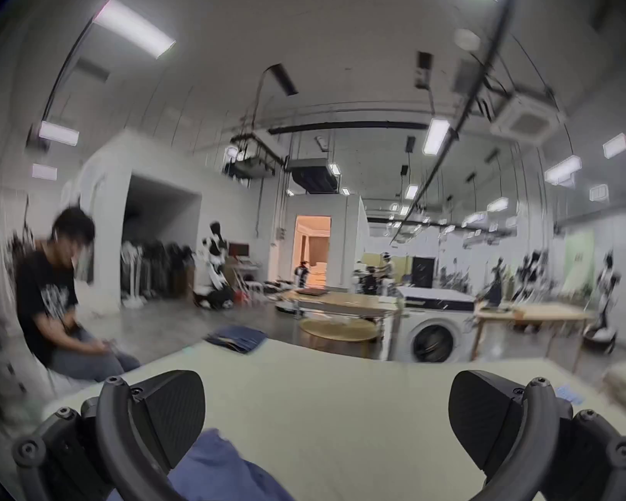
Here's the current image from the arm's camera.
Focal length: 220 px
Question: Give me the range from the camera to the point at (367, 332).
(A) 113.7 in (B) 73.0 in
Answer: (B) 73.0 in

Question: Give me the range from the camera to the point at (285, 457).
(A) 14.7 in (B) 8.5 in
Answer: (A) 14.7 in

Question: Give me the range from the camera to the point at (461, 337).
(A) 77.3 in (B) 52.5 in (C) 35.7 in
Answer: (B) 52.5 in

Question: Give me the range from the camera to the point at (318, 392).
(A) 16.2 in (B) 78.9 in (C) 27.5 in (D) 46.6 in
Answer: (C) 27.5 in

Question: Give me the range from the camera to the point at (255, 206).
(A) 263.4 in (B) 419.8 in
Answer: (A) 263.4 in

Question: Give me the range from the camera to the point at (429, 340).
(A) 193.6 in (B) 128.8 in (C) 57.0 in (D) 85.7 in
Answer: (C) 57.0 in

